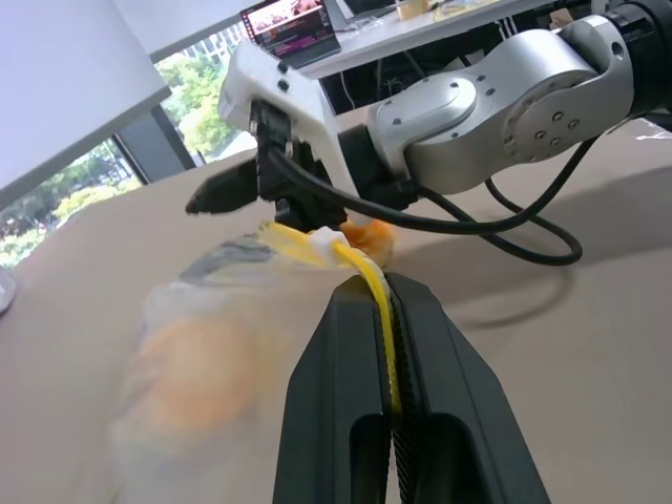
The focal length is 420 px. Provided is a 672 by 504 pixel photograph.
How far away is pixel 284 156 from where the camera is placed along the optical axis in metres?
0.183

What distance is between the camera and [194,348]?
271 mm

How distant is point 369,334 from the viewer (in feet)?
0.235

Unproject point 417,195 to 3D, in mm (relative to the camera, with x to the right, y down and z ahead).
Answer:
(46, -33, 235)

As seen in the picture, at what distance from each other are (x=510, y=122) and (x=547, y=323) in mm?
101

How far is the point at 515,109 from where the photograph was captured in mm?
200

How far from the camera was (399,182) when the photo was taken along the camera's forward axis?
23.1 cm

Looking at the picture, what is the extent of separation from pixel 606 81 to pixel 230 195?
20.4cm

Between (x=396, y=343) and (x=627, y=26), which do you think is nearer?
(x=396, y=343)

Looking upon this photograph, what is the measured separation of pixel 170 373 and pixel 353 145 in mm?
182

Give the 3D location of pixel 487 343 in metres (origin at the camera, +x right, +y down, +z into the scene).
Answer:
(0.074, 0.045, 0.202)

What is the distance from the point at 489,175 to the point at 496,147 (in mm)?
17

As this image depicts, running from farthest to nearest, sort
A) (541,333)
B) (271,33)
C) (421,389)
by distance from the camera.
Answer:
(271,33) → (541,333) → (421,389)

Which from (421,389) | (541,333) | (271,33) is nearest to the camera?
(421,389)

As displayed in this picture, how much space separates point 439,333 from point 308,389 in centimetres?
2.5

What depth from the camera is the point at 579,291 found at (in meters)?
0.207

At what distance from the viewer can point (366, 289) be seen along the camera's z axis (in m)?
0.086

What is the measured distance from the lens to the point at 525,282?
8.68 inches

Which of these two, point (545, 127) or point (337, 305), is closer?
point (337, 305)

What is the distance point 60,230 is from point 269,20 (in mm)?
706

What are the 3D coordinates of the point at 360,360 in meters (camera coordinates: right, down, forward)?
(0.004, 0.017, 0.067)

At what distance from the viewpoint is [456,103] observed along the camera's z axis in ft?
0.689

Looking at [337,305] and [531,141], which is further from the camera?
[531,141]
